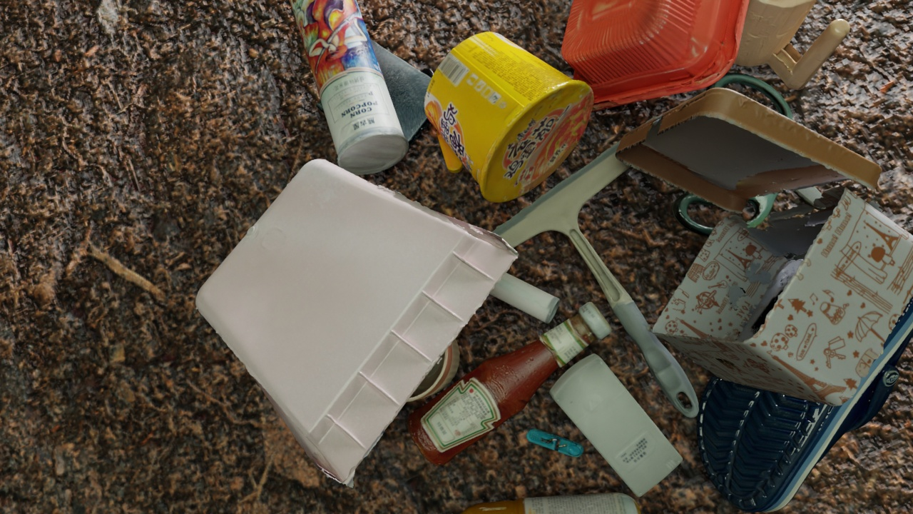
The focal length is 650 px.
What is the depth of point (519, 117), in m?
0.571
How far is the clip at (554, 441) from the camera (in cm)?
61.6
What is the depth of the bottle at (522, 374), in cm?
60.3
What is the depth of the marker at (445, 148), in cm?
69.2
